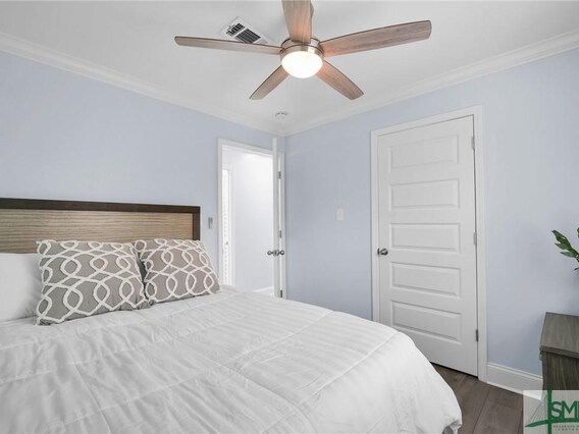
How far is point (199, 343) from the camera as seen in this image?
1.25 meters

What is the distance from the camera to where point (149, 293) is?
1.80m

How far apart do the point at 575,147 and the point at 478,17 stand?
1.05 metres

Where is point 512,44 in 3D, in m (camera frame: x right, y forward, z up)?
(1.52, 1.91, 1.18)

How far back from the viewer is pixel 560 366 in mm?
1364

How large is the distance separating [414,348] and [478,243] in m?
1.31

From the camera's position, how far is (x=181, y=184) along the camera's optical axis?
109 inches

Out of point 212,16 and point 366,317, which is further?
point 366,317

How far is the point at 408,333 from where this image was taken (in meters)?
2.57

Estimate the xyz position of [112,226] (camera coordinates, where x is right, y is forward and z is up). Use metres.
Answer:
(-1.36, 2.30, -0.07)

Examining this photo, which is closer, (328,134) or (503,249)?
(503,249)

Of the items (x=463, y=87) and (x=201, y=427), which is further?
(x=463, y=87)

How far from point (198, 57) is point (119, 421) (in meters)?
2.18

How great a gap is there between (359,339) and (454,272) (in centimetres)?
148

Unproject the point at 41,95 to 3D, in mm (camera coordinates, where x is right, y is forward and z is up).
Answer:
(-1702, 2067, 838)

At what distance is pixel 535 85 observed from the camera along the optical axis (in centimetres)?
195

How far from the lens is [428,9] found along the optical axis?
1603 millimetres

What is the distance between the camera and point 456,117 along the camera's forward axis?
7.51 feet

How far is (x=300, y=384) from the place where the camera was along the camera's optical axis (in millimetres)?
918

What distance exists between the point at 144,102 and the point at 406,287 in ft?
9.28

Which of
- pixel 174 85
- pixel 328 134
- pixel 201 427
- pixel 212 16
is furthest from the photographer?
pixel 328 134

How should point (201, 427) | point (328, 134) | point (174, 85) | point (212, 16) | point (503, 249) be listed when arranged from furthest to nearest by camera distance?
point (328, 134) > point (174, 85) > point (503, 249) > point (212, 16) > point (201, 427)

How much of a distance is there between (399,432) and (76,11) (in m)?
2.58
